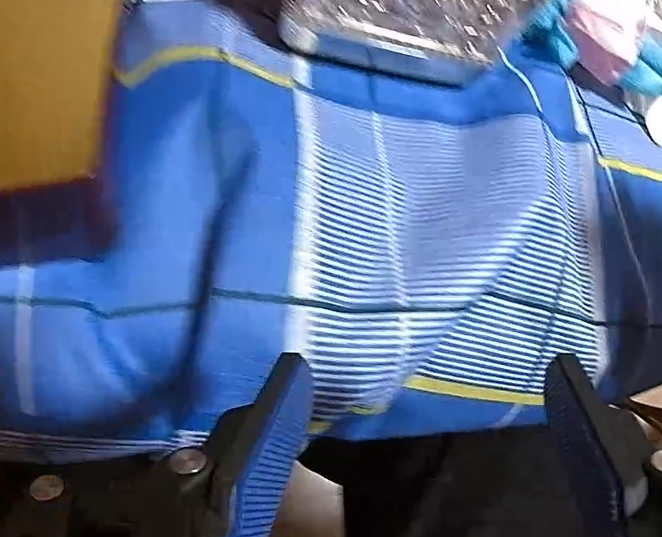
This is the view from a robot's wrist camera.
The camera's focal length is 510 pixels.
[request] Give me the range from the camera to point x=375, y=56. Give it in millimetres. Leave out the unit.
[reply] 238
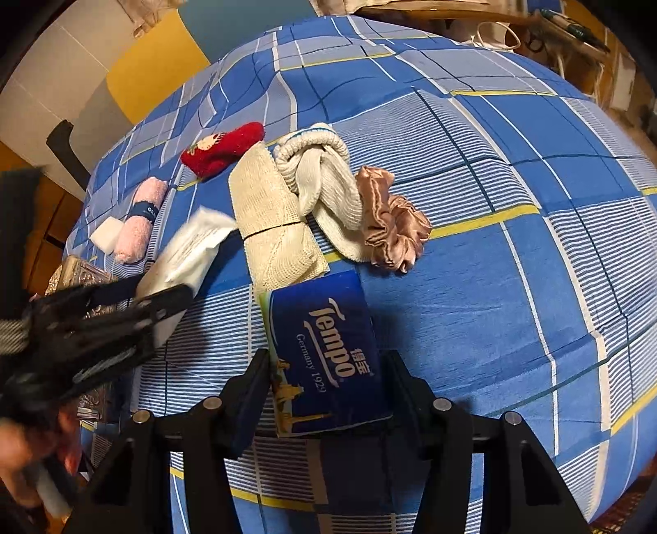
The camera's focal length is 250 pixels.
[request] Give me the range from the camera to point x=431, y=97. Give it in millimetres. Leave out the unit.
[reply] 174
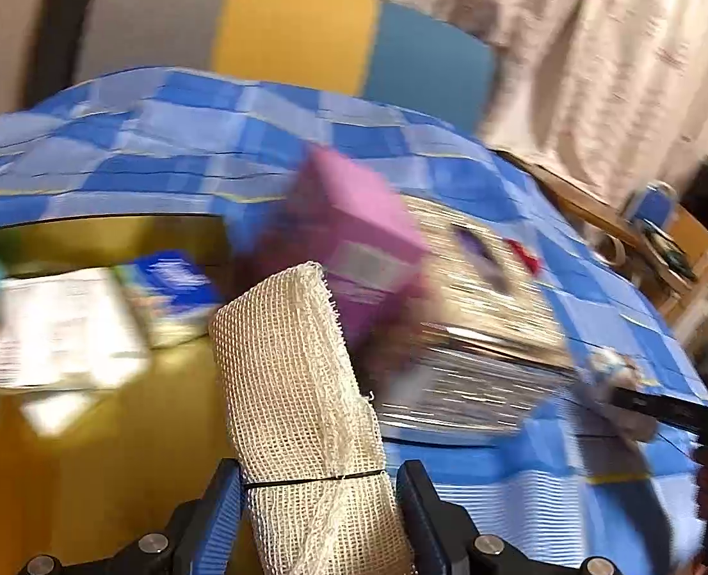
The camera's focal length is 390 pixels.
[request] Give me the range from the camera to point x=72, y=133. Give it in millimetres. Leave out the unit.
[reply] 474
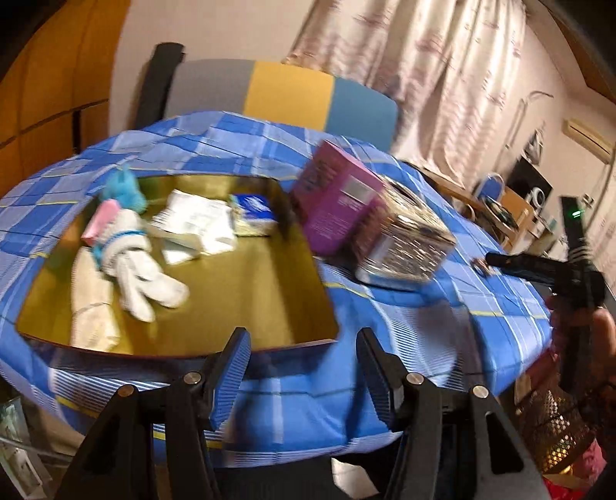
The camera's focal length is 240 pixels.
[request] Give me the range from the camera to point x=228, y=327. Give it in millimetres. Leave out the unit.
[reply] 199
